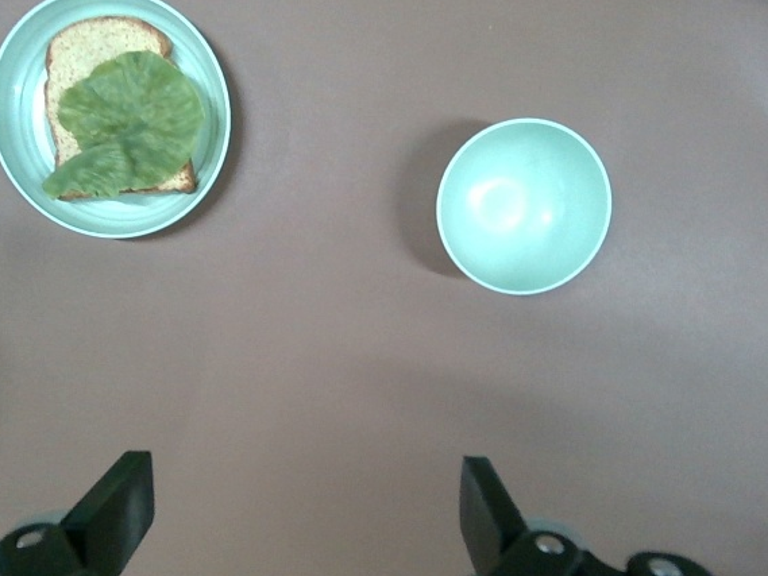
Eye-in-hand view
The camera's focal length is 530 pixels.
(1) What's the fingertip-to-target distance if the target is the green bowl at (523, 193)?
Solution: 0.354 metres
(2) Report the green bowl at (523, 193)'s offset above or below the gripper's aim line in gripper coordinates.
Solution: Up: 0.116 metres
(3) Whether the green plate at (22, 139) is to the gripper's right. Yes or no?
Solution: No
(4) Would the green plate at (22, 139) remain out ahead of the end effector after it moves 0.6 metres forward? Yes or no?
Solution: No
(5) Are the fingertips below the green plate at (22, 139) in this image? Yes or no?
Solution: Yes
